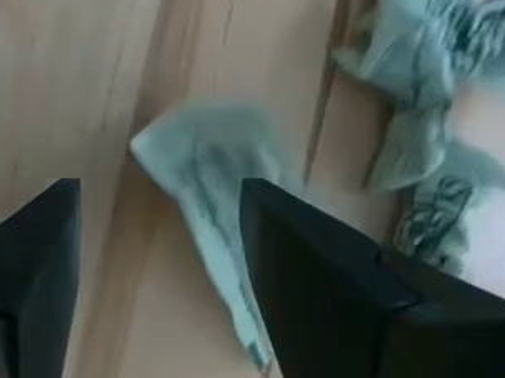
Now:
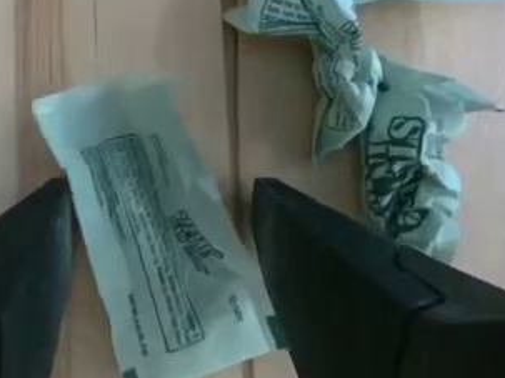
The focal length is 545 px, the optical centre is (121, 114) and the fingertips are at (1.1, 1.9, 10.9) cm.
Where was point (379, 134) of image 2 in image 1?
[428, 186]
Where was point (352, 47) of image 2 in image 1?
[439, 114]
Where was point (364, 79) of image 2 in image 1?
[441, 143]
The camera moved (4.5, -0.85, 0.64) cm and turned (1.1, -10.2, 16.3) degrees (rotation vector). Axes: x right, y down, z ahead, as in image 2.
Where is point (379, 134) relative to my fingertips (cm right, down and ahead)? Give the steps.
In image 1: (428, 186)
Lens distortion: small
Without the rotation = (428, 186) rotated by (-1.1, 10.2, -16.3) degrees = (582, 91)
Parallax in x = 582 - 379 = 203 px
Pixels from centre = 582 - 121 = 461 px
Depth = (focal length * move right - pixels from centre * move ahead) / parallax = (545 * 4.5 - 461 * 0.64) / 203 = (2452.5 - 295.04) / 203 = 2157.46 / 203 = 10.6 cm
Right of the camera = (x - centre x) * depth / focal length = (379 - 121) * 10.6 / 545 = 5.0 cm
Down from the camera = (y - centre y) * depth / focal length = (134 - 114) * 10.6 / 545 = 0.4 cm
From the fingertips = (right, down, depth) - fingertips = (5.0, 0.4, 10.6) - (1.1, 1.9, 10.9) = (3.9, -1.5, -0.3) cm
If I closed now, would that point be between the fingertips? maybe
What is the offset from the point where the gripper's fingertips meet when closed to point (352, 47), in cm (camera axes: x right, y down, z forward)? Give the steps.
In image 1: (439, 114)
Lens distortion: small
Without the rotation = (439, 114) rotated by (-1.1, 10.2, -16.3) degrees = (570, 9)
Parallax in x = 570 - 352 = 218 px
Pixels from centre = 570 - 121 = 449 px
Depth = (focal length * move right - pixels from centre * move ahead) / parallax = (545 * 4.5 - 449 * 0.64) / 218 = (2452.5 - 287.36) / 218 = 2165.14 / 218 = 9.9 cm
Right of the camera = (x - centre x) * depth / focal length = (352 - 121) * 9.9 / 545 = 4.2 cm
Down from the camera = (y - centre y) * depth / focal length = (47 - 114) * 9.9 / 545 = -1.2 cm
From the fingertips = (right, down, depth) - fingertips = (4.2, -1.2, 9.9) - (1.1, 1.9, 10.9) = (3.1, -3.1, -1.0) cm
If I closed now, would that point be between the fingertips? no
